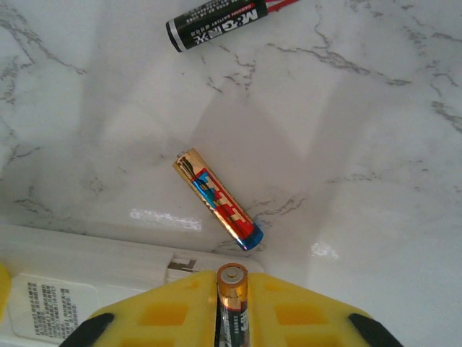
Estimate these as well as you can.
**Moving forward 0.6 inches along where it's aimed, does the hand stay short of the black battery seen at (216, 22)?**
yes

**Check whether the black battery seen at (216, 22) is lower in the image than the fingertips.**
no

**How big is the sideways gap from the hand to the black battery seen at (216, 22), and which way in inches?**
0.2 inches to the left

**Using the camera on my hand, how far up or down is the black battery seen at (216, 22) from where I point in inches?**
3.1 inches up

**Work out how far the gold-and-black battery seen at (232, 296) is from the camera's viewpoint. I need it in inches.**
3.3 inches

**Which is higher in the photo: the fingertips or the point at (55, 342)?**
the fingertips

